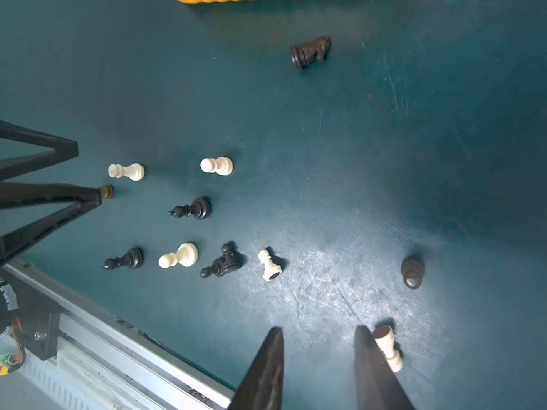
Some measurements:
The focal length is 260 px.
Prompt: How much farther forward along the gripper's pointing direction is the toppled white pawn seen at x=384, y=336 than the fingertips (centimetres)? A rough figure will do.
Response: 6

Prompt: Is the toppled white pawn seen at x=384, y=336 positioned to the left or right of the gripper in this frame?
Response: right

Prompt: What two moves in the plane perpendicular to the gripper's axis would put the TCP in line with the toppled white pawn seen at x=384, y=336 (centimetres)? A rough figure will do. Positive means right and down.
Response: (5, 8)

